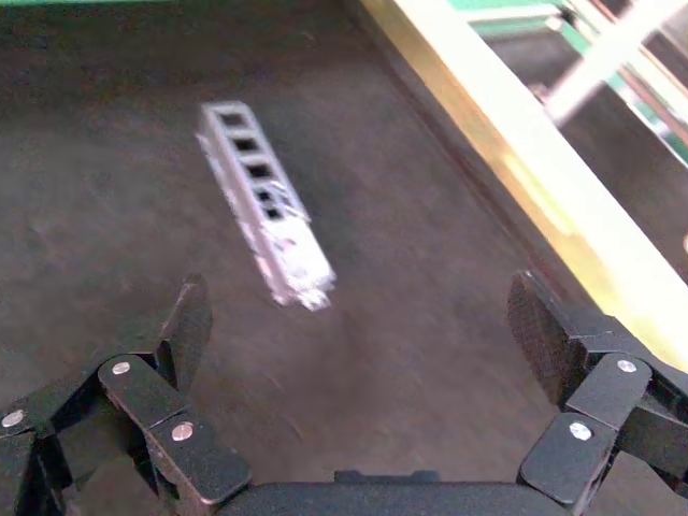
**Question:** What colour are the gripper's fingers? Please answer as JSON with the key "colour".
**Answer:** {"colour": "black"}

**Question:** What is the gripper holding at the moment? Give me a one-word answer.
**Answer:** Nothing

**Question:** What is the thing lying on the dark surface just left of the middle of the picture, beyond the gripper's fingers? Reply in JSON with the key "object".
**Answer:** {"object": "a long, narrow pale part with a row of square openings"}

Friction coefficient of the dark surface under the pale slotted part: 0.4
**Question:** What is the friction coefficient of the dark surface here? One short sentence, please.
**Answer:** The dark surface has a friction coefficient of 0.4.

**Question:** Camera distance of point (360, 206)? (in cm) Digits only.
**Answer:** 33.2

